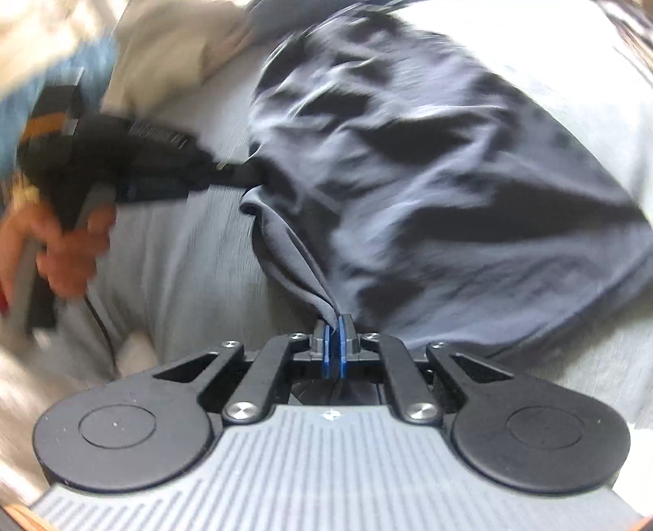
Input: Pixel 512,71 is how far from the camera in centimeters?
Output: Approx. 27 centimeters.
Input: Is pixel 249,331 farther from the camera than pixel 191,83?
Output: No.
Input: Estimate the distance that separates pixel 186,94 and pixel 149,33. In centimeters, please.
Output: Approx. 20 centimeters.
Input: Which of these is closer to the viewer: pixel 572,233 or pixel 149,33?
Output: Pixel 572,233.
